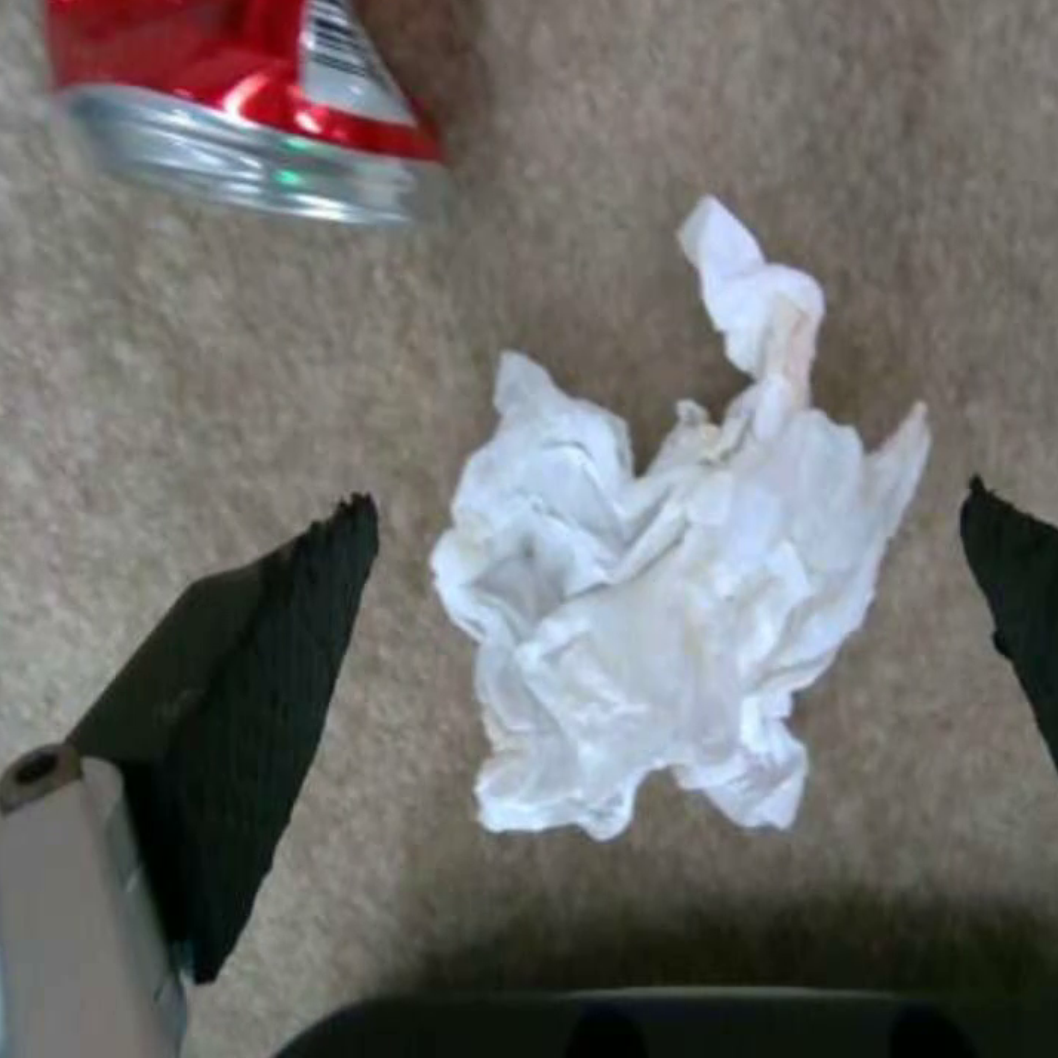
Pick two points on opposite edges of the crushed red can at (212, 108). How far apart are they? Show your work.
Physical span ≈ 4.5 cm
Edge pixels: (65, 108), (414, 108)
Span in pixels = 414 - 65 = 349 px
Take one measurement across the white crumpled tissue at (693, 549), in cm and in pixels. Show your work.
Physical span ≈ 8.3 cm
Edge pixels: (465, 464), (866, 613)
Span in pixels = sqrt((866 - 465)^2 + (613 - 464)^2) = 428 px
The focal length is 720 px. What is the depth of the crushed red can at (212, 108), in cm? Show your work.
Depth = focal length * physical span / span in pixels = 720 * 4.5 / 349 = 9.3 cm
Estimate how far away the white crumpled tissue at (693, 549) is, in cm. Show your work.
Depth = focal length * physical span / span in pixels = 720 * 8.3 / 428 = 14.0 cm
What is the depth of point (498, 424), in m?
0.157
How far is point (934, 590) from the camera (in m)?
0.153
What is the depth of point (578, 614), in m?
0.152
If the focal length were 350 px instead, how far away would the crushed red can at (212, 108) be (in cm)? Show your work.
Depth = focal length * physical span / span in pixels = 350 * 4.5 / 349 = 4.5 cm
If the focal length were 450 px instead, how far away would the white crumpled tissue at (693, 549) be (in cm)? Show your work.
Depth = focal length * physical span / span in pixels = 450 * 8.3 / 428 = 8.7 cm
